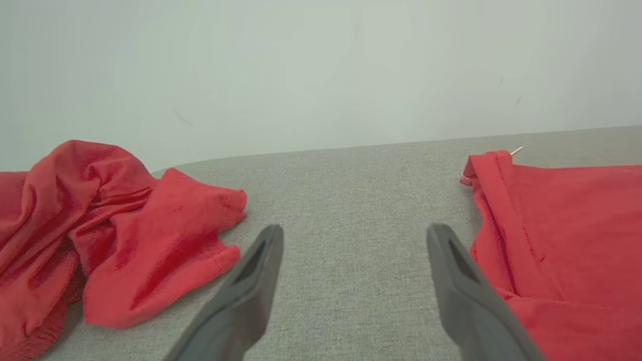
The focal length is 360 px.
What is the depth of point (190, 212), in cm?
27.3
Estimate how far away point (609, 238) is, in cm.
25.1
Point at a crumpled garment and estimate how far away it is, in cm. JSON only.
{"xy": [63, 246], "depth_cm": 24.4}
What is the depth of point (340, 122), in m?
0.629
